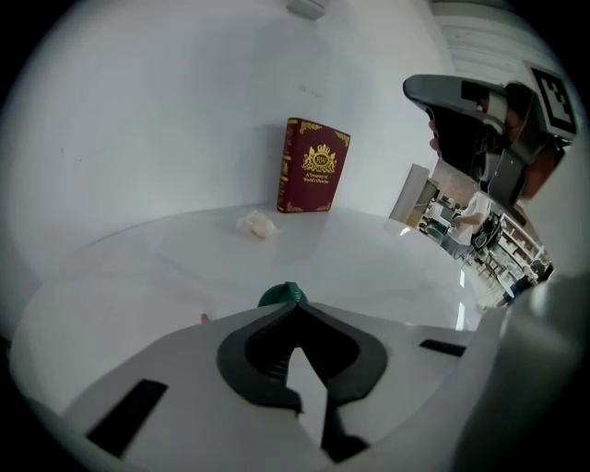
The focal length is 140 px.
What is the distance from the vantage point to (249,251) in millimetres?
231

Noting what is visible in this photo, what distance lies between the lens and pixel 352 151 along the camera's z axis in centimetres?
43.3

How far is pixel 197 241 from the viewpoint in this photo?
0.221 metres

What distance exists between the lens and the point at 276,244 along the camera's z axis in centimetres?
25.7

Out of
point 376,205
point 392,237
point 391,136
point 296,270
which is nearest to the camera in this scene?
point 296,270

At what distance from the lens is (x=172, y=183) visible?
23.2 centimetres

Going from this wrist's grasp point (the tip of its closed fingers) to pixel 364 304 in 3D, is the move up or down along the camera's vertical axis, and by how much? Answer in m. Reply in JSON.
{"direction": "down", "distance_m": 0.050}

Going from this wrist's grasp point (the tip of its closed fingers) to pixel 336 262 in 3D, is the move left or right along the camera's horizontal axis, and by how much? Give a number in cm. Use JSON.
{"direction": "right", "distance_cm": 6.6}

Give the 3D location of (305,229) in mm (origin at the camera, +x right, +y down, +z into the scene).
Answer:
(22, -15, 318)

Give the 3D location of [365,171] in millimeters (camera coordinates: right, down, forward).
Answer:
(296, -276, 527)

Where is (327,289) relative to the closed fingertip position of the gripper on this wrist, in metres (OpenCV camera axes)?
(0.040, 0.028, 0.088)

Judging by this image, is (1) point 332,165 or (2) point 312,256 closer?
(2) point 312,256

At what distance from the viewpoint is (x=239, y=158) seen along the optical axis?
11.06 inches

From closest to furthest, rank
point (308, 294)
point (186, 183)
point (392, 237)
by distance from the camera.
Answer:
point (308, 294) → point (186, 183) → point (392, 237)

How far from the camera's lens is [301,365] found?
11.4 cm

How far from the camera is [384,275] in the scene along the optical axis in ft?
0.791

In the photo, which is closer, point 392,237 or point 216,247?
point 216,247

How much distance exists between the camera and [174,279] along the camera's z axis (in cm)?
15.6

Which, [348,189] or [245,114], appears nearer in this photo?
[245,114]

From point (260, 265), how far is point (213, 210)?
0.204m

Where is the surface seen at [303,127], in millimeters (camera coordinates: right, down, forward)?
(16, -225, 247)

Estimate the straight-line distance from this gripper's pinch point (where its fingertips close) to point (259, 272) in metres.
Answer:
0.110

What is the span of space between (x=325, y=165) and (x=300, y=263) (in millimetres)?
249

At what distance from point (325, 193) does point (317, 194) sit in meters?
0.027

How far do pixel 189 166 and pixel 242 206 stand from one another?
15.8 cm

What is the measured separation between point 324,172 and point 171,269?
0.373 meters

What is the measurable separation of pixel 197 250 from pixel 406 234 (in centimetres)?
58.9
